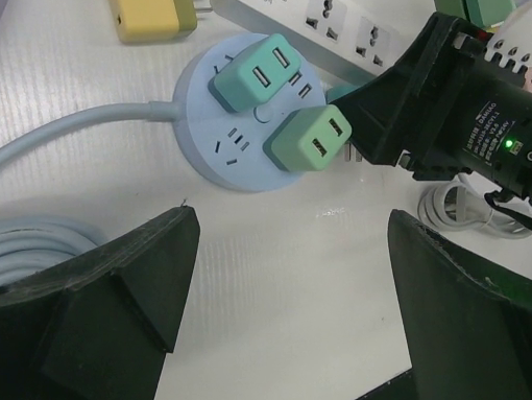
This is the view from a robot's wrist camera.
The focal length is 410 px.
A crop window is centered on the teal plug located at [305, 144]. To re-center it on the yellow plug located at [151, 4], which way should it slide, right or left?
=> left
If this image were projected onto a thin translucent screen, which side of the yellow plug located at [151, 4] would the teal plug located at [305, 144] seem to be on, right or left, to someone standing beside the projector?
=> right
